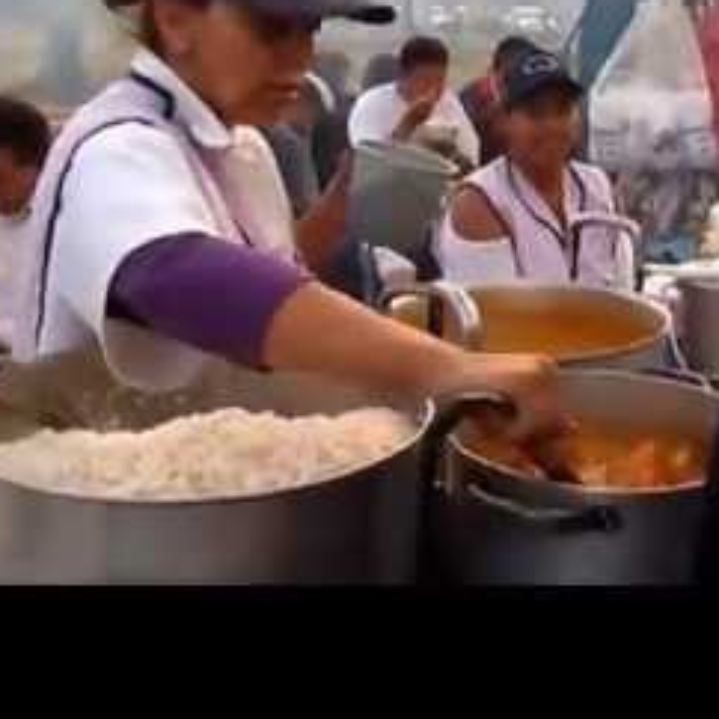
Query: Need to know the nearer one: the large cooking pot at (161, 533) or the woman serving food at (209, 179).
Result: The large cooking pot
